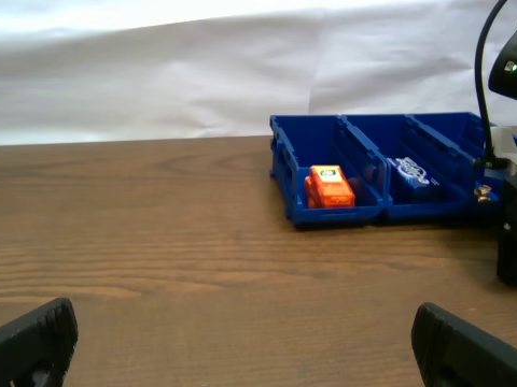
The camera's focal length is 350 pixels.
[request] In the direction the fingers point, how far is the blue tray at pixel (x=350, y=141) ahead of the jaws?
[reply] Roughly 0.359 m ahead of the tips.
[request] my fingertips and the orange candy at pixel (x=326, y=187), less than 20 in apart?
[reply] Yes
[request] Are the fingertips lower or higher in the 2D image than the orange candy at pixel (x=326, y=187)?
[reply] In the 2D image, the fingertips appear lower than the orange candy at pixel (x=326, y=187).
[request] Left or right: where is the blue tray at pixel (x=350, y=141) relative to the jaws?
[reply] I'd say right.
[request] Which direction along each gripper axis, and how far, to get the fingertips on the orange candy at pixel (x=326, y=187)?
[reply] Move 0.082 m right, 0.094 m down and 0.290 m forward.
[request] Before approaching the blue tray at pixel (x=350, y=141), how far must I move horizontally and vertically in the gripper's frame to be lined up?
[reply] To center the blue tray at pixel (x=350, y=141) on the tool axis, the gripper moves 0.119 m right and 0.062 m down.
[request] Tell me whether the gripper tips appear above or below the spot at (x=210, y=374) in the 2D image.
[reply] In the 2D image, the gripper tips are above the spot at (x=210, y=374).
